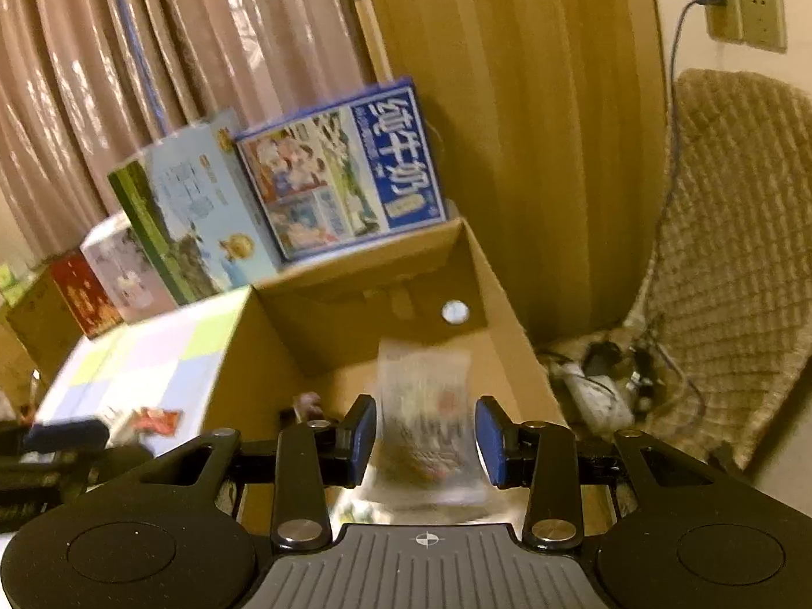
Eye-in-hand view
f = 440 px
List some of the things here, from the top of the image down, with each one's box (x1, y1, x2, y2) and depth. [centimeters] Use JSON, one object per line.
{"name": "blue milk carton box", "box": [236, 78, 446, 260], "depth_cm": 61.1}
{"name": "blue milk carton box", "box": [109, 110, 282, 305], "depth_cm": 57.1}
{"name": "open cardboard box", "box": [202, 219, 563, 530], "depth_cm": 42.5}
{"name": "red box", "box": [49, 250, 123, 338], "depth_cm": 63.9}
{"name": "white power strip", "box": [552, 362, 634, 439], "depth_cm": 64.0}
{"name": "red snack wrapper", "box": [132, 408, 182, 437], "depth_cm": 44.2}

